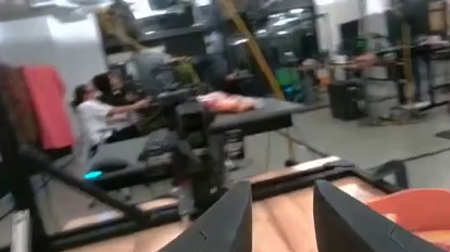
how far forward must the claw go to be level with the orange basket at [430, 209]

11.4 inches in the pointing direction.

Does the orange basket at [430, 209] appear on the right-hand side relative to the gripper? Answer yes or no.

yes

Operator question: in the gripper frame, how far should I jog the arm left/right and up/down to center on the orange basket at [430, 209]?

Move 8.5 inches right and 7.6 inches down.

